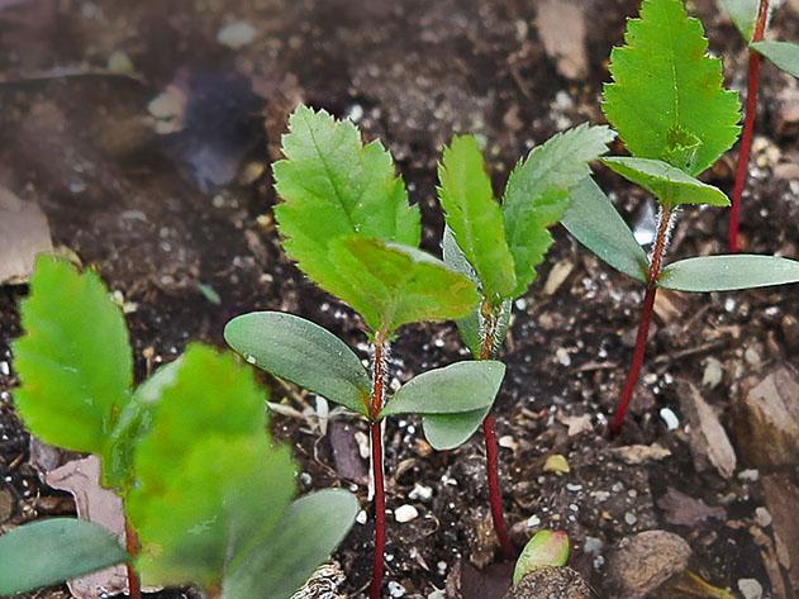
**the small stone at x=645, y=562 how wide
Use inches. Number only.**
0.3

**the young leaf at x=70, y=357 how wide
Use inches. Number only.**
0.4

**The young leaf at x=70, y=357 — how long is it? Use inches. Number only.**
0.7

**Please, the length of the small stone at x=645, y=562? Use inches. Number only.**
0.4

**Let me know the depth of the young leaf at x=70, y=357. Use inches. Number only.**
6.5

